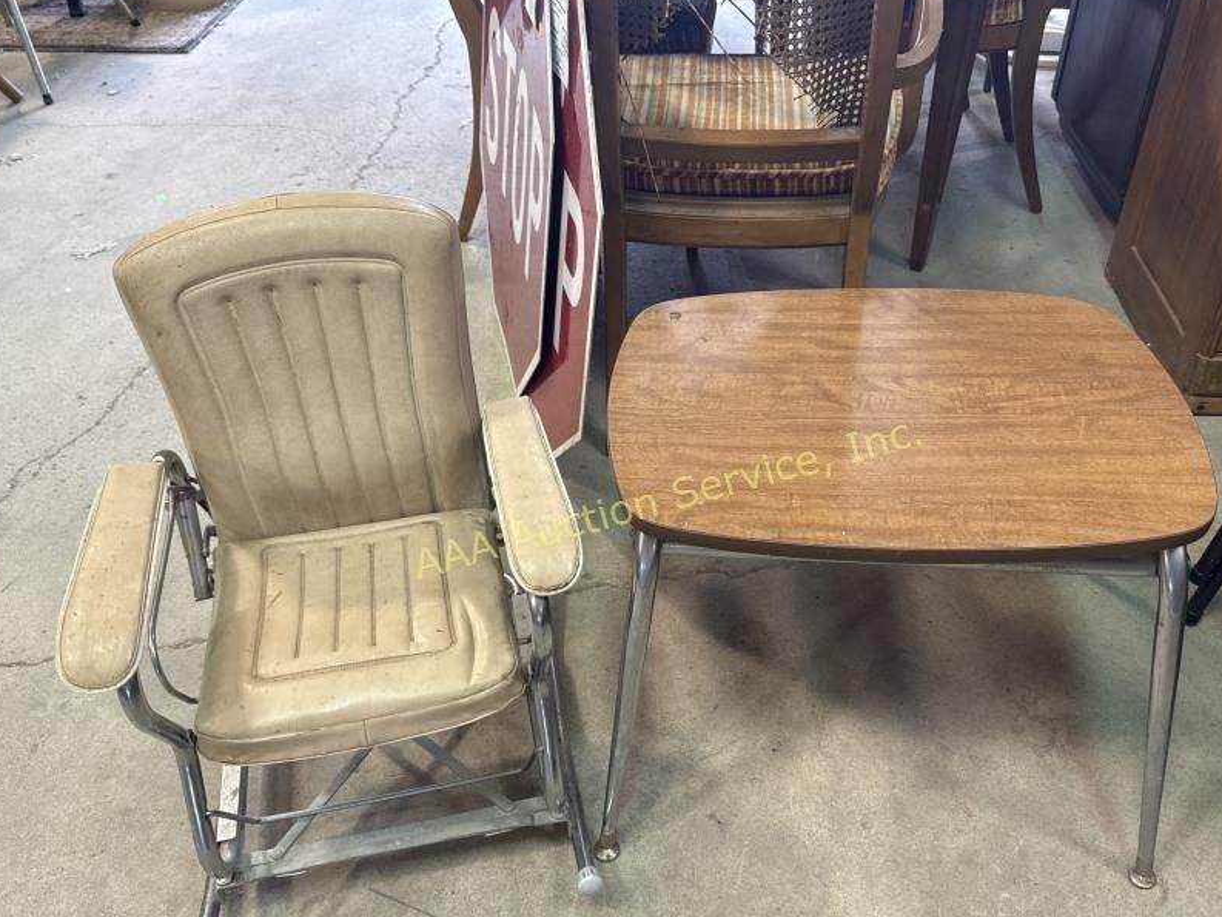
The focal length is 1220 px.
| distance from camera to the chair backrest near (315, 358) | 1.3 metres. |
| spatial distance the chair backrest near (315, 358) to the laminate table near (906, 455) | 0.6 metres. |
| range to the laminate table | 1.2 metres. |
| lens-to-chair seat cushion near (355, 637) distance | 1.3 metres. |
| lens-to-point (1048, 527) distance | 1.2 metres. |
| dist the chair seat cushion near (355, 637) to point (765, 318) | 0.6 metres. |
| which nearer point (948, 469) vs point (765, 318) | Point (948, 469). |
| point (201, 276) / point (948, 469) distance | 0.8 metres. |
